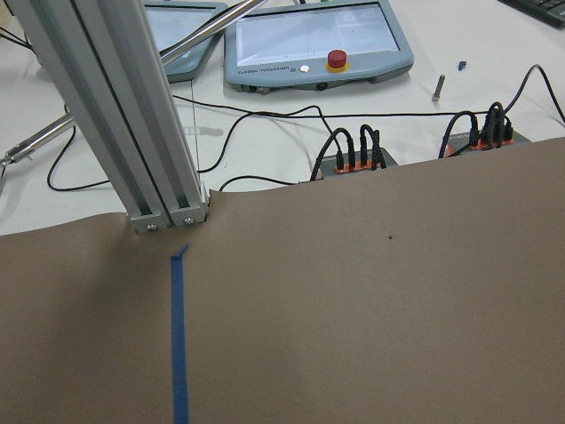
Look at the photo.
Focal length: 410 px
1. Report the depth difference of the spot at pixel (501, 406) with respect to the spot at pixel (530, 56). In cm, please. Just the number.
-40.7
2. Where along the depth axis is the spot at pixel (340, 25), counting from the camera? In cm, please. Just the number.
71.0
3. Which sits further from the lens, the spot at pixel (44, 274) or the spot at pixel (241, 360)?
spot at pixel (44, 274)
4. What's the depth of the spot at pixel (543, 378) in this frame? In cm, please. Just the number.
28.3
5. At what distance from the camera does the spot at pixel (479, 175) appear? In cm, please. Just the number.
39.5
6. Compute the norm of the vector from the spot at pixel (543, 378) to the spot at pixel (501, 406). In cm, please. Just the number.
3.8
